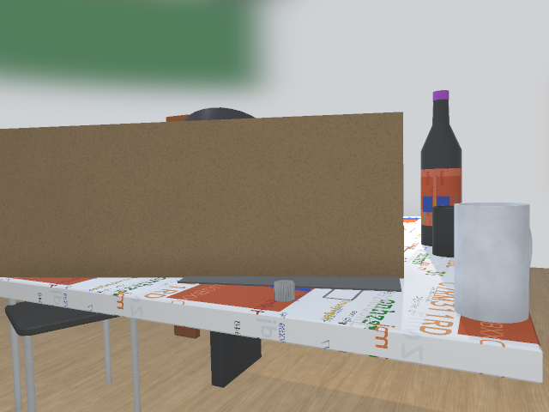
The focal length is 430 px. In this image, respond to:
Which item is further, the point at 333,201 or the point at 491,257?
the point at 333,201

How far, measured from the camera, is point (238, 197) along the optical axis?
58.9cm

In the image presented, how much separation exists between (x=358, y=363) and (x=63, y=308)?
4.733 ft

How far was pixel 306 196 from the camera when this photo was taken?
57.8 cm

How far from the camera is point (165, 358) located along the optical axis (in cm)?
234.0

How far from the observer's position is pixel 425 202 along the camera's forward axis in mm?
834

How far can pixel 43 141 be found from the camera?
618 millimetres

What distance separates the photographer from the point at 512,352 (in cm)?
33.5

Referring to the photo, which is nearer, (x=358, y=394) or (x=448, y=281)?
(x=448, y=281)

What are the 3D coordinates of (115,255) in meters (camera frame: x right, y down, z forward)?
(-0.230, 0.071, 0.615)

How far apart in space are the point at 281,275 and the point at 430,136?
448 mm

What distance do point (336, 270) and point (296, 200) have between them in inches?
4.34

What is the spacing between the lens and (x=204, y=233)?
1.960ft

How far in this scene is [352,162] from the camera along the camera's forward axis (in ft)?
1.863

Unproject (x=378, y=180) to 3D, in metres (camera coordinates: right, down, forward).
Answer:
(0.138, -0.034, 0.565)

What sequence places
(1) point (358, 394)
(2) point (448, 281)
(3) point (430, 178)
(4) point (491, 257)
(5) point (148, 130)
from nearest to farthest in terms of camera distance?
1. (4) point (491, 257)
2. (2) point (448, 281)
3. (5) point (148, 130)
4. (3) point (430, 178)
5. (1) point (358, 394)

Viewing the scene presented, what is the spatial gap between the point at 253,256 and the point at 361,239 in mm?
149
